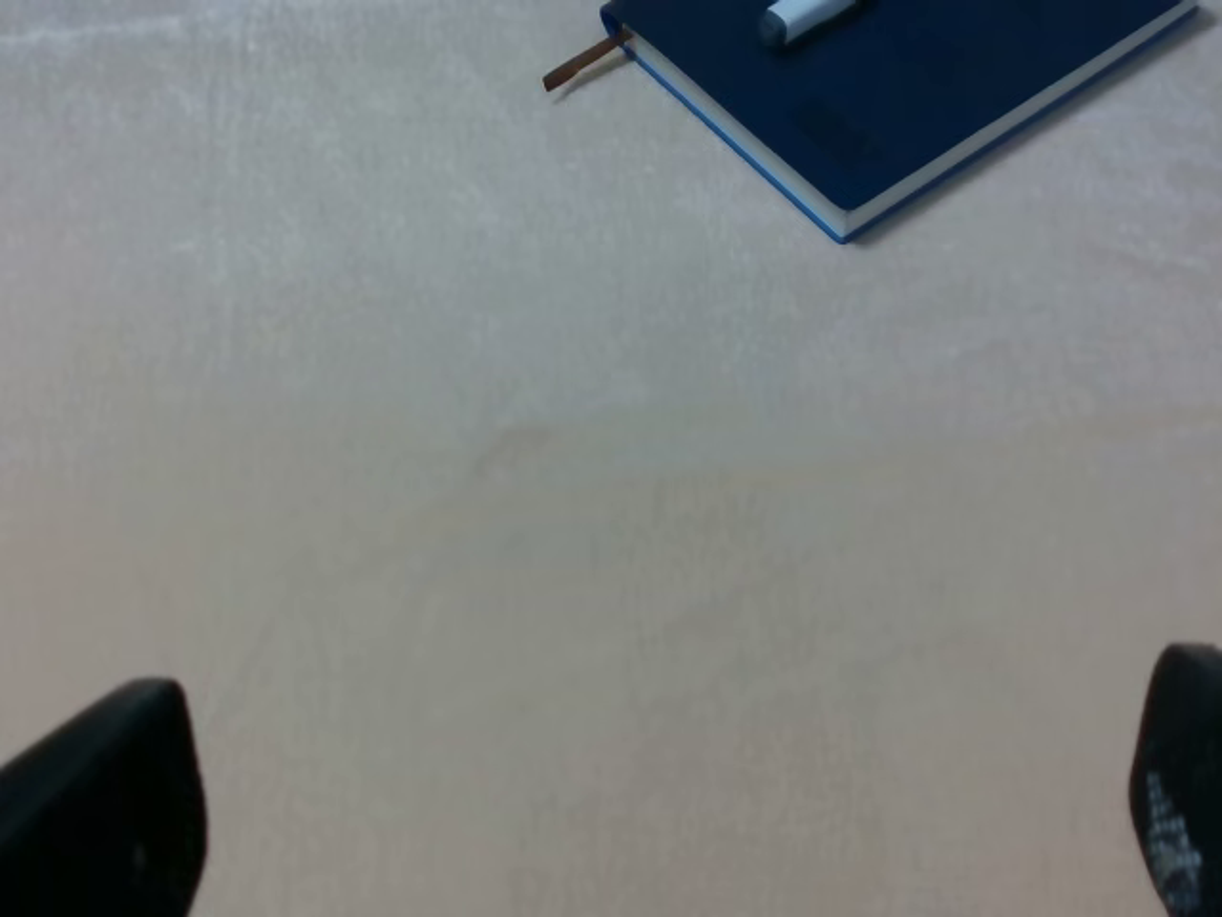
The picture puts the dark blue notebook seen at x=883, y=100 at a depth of 0.46 meters.
